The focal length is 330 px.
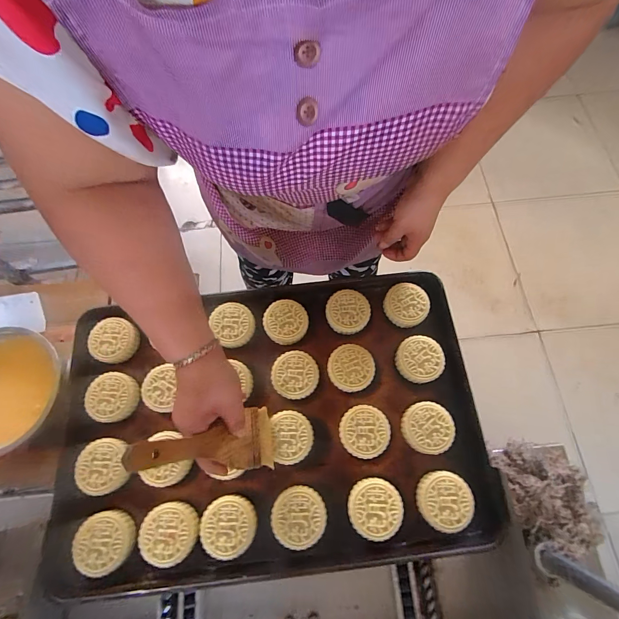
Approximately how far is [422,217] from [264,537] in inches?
19.29

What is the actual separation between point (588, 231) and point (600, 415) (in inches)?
35.95

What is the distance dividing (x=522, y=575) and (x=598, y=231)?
1.702 m

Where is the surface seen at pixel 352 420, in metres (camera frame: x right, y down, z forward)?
(0.062, 0.162, 0.478)

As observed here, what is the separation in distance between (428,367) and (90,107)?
19.06 inches

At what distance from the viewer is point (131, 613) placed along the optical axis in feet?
1.498

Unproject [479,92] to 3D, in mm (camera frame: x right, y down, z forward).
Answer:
(120, -153, 233)

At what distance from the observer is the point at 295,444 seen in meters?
0.470

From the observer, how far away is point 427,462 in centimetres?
47.8

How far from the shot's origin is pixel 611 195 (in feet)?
5.148

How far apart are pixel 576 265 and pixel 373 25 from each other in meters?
1.758

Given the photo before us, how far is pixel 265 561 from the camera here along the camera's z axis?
429 mm

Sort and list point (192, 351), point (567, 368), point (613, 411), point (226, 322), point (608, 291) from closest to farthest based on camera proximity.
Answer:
point (192, 351), point (226, 322), point (613, 411), point (567, 368), point (608, 291)

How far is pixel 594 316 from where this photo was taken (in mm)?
1322

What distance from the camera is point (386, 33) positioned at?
7.42 inches

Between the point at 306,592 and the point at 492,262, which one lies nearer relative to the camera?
the point at 306,592

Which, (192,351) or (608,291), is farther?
(608,291)

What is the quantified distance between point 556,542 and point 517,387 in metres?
1.002

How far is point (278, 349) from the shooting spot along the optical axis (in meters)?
0.543

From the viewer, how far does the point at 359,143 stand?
0.845 ft

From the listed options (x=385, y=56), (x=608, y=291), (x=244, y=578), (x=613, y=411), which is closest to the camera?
(x=385, y=56)

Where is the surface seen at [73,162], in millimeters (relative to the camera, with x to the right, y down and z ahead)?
(-194, -120, 276)
